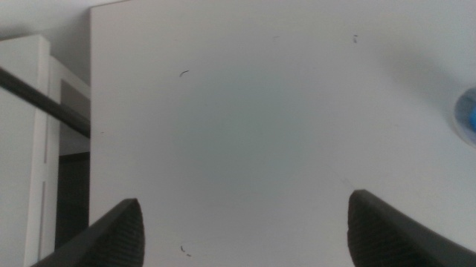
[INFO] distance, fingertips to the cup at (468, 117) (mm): 412
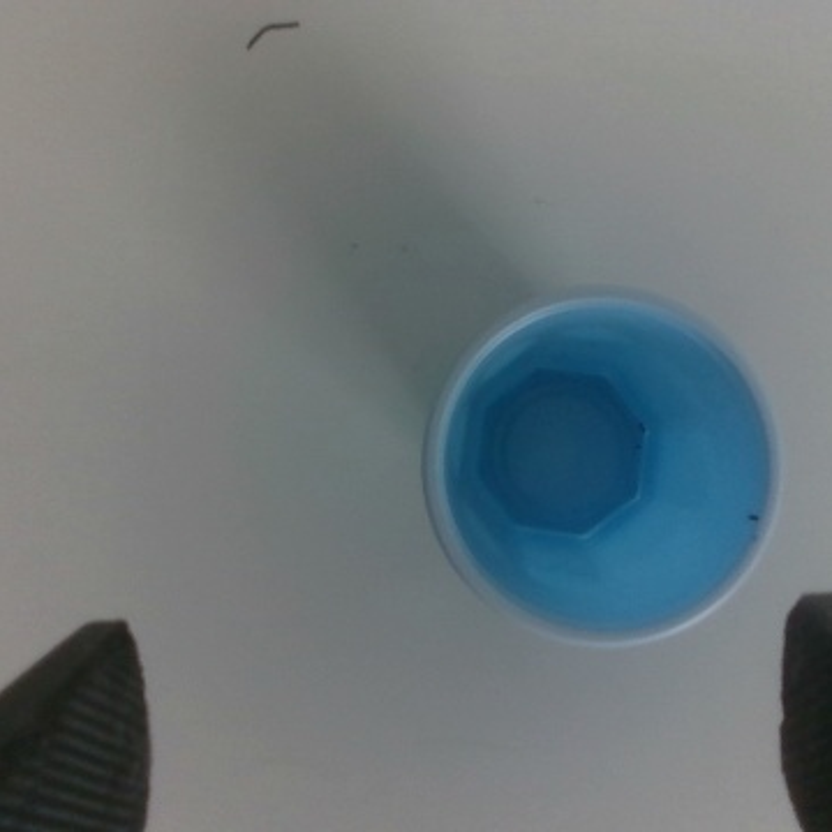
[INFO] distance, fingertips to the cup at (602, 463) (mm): 170
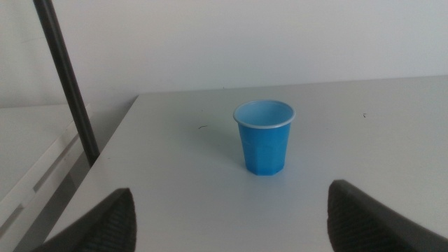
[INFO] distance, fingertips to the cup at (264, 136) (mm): 236
